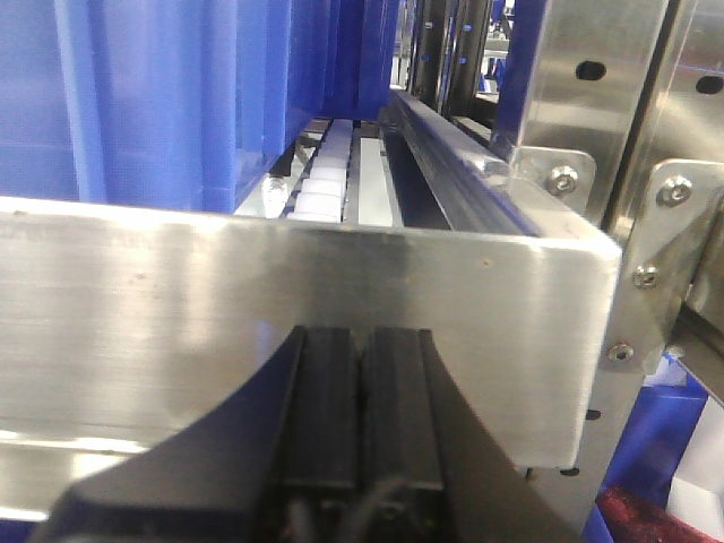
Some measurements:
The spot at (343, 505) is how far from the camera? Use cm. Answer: 7.0
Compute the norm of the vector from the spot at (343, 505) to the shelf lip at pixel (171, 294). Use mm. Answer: 67
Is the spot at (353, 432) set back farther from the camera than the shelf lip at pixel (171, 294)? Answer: nope
